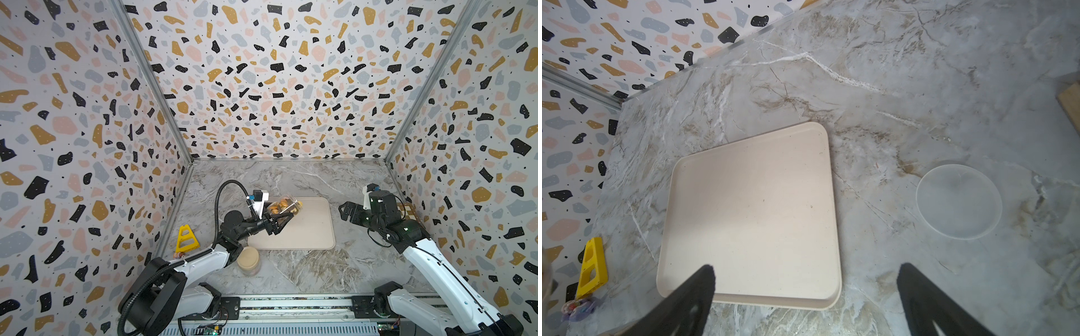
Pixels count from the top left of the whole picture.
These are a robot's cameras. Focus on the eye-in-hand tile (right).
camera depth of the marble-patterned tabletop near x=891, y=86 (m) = 0.305
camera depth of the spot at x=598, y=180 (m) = 0.630
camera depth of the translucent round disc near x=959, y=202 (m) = 0.229
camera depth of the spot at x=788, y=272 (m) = 0.292
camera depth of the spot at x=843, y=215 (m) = 0.284
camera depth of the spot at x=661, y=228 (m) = 0.431
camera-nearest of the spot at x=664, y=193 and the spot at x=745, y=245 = spot at x=745, y=245
